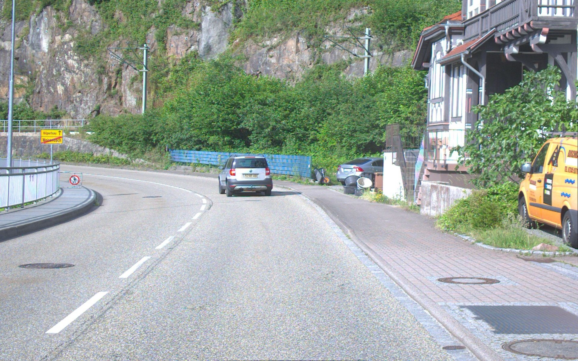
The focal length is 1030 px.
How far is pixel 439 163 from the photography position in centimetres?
2847

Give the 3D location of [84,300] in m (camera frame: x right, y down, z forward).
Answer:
(-2.31, 1.41, 11.78)

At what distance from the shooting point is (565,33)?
2470 cm

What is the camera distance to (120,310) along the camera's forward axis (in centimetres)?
1094

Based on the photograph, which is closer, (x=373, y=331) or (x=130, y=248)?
(x=373, y=331)

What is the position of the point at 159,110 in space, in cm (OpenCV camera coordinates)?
(-925, -478, 7498)

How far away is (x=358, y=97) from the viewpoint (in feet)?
200

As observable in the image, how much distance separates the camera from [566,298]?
38.5 ft

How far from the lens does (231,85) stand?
2726 inches

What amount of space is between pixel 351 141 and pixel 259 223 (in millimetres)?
34854

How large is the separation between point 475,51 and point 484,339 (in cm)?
1957

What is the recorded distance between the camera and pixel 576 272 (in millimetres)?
14725

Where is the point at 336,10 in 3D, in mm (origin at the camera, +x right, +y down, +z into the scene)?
(3831, -12843, 79863)

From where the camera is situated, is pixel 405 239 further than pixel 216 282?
Yes

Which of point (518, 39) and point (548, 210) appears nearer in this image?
point (548, 210)

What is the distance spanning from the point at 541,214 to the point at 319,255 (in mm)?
5225

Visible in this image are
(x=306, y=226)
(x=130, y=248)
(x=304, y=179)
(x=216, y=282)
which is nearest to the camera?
(x=216, y=282)

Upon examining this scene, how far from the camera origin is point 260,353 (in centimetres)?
847

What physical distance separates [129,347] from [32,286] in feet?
15.1

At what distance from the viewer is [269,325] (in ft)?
32.4

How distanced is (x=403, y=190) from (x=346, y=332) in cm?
2648

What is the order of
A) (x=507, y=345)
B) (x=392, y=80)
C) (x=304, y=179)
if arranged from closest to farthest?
(x=507, y=345) → (x=304, y=179) → (x=392, y=80)

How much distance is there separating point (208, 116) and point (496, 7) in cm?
3859
